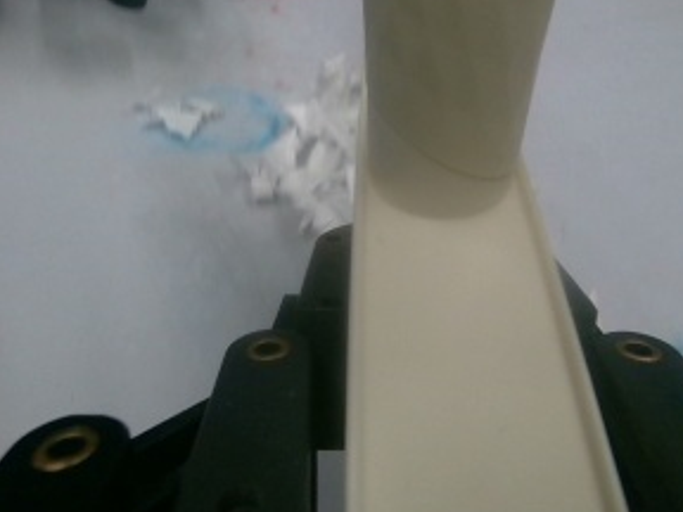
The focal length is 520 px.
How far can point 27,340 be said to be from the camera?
0.171 metres

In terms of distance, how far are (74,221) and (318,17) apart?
0.583ft

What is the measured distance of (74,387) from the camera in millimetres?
162

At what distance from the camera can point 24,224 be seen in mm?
197

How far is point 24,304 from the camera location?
7.00 inches

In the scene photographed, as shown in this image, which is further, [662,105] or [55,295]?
[662,105]

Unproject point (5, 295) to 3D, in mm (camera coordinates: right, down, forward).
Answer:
(-111, 13, 179)

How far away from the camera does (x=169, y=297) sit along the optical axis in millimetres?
183

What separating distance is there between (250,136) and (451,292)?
17.2 cm

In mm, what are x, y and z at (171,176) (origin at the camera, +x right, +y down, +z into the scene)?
(-68, -32, 215)

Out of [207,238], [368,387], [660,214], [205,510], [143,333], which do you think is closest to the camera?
[205,510]

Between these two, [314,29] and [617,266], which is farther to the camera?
[314,29]

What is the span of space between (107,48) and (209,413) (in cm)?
25.2

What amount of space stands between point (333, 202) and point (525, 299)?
0.135 meters

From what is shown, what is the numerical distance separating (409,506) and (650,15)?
0.393m

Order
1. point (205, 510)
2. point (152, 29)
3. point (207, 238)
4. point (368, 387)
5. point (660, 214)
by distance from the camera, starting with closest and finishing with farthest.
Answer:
1. point (205, 510)
2. point (368, 387)
3. point (207, 238)
4. point (660, 214)
5. point (152, 29)

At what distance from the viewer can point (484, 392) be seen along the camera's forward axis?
0.069 metres

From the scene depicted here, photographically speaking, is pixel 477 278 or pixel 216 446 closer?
pixel 216 446

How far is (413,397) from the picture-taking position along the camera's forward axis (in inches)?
2.72

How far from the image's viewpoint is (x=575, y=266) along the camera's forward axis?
203 mm

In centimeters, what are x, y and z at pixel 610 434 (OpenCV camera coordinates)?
(3.5, 2.3, 6.5)

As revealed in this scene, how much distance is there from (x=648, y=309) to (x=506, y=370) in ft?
0.513

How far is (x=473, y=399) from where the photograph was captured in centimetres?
6.8
